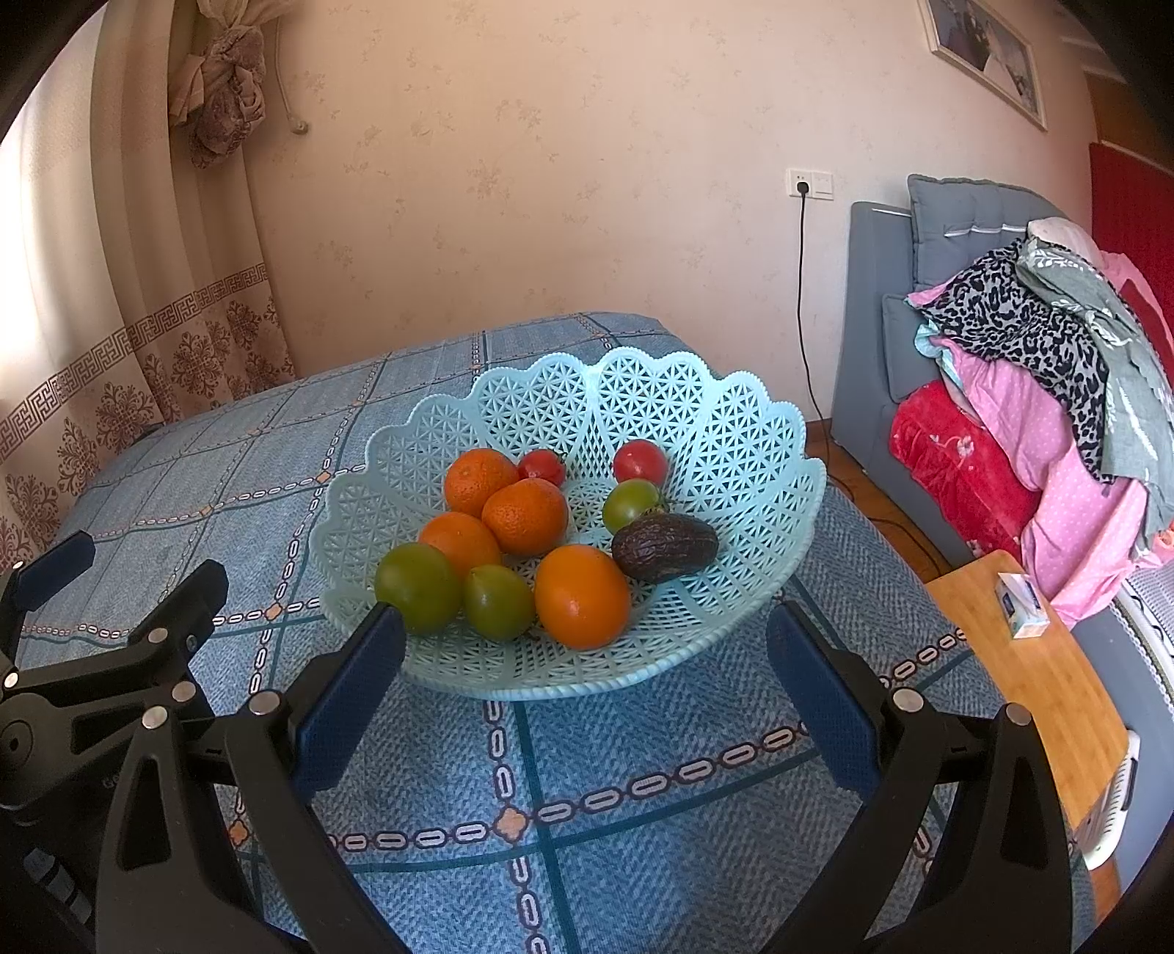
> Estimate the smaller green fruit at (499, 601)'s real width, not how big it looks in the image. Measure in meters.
0.026
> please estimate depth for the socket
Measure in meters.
0.998
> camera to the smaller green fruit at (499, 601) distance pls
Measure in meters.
0.158
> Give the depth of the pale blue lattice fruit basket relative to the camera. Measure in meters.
0.204
